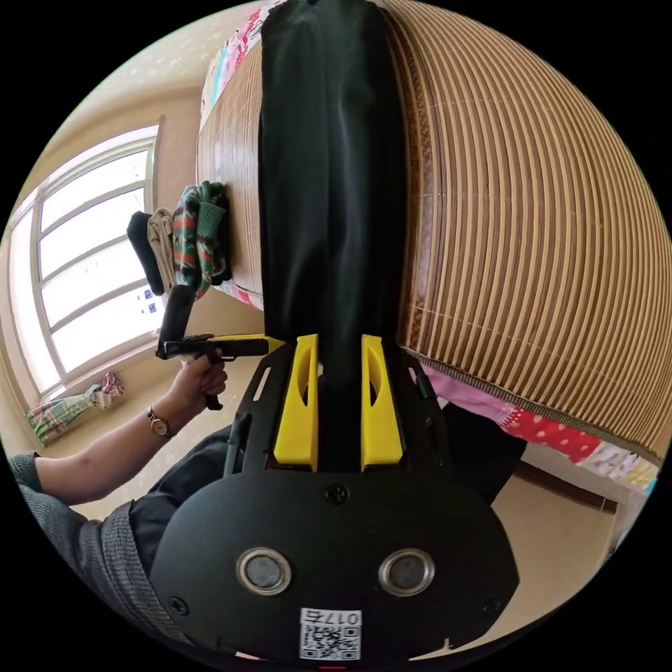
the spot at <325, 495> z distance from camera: 4.4 cm
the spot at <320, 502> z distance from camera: 4.2 cm
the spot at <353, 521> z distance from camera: 3.8 cm
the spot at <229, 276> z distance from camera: 57.2 cm
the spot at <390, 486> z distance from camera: 4.6 cm
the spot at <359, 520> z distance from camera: 3.8 cm
